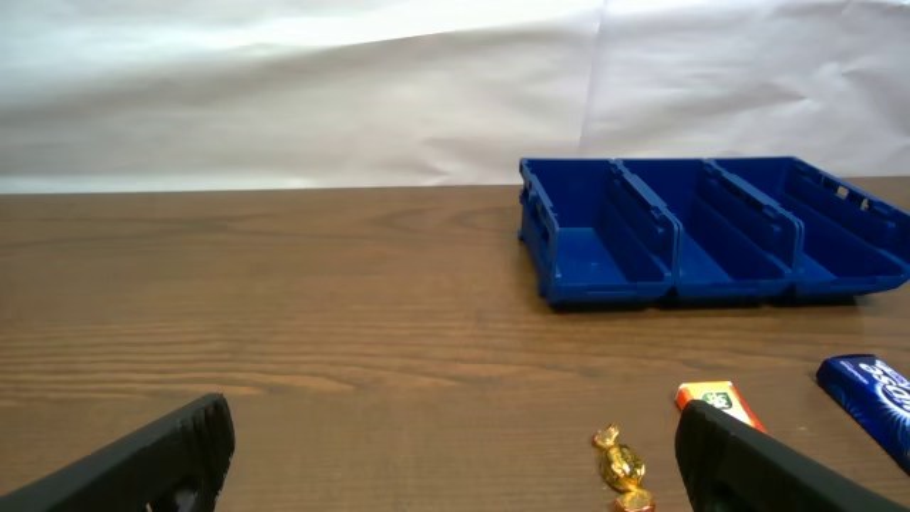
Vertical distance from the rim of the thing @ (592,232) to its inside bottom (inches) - 3.2 inches
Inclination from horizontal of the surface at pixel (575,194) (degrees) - 90 deg
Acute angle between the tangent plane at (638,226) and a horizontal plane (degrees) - 90 deg
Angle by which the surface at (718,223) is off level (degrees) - 88 deg
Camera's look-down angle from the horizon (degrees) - 32 deg
